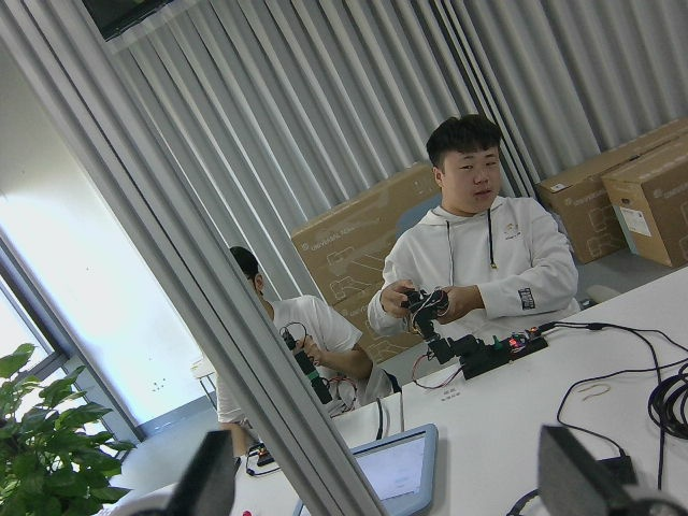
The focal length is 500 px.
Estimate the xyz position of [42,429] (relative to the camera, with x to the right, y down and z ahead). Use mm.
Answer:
(-1592, 899, 2607)

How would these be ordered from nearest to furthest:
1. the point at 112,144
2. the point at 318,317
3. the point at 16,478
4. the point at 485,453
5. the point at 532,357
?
1. the point at 112,144
2. the point at 485,453
3. the point at 532,357
4. the point at 318,317
5. the point at 16,478

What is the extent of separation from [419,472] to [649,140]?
283.0cm

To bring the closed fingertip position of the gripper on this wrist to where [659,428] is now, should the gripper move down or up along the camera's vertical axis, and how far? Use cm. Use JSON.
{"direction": "down", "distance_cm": 20.3}

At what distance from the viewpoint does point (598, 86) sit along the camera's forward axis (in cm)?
310.3

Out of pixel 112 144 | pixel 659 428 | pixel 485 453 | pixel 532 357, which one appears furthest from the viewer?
pixel 532 357

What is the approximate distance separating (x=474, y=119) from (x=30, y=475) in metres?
2.684

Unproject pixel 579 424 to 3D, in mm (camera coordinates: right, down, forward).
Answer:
(397, 282, 848)

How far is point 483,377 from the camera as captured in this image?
3.642ft

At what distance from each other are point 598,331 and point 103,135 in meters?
1.009

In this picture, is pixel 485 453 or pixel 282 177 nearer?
pixel 485 453

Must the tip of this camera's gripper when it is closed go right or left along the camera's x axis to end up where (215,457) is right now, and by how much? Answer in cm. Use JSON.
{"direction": "left", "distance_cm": 4.5}

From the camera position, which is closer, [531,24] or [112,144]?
[112,144]

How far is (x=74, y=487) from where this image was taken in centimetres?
252.9

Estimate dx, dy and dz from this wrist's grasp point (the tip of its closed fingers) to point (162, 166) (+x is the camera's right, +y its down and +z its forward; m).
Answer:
(-0.161, -0.133, 0.247)

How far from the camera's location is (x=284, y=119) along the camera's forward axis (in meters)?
3.242

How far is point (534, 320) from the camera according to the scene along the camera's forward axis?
4.422ft

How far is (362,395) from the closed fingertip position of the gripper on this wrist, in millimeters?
1409

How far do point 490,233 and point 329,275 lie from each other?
1649 millimetres

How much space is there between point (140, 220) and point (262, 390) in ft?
0.606

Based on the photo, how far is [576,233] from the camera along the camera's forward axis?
294.7 cm

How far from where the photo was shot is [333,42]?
312.7 centimetres

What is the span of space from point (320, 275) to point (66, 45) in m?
2.646

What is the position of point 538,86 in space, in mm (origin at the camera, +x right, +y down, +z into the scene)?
(1191, -1067, 3105)

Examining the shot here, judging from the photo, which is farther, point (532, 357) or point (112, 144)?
point (532, 357)

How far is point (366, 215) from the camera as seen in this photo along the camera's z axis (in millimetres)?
2929

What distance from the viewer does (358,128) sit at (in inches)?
127.13
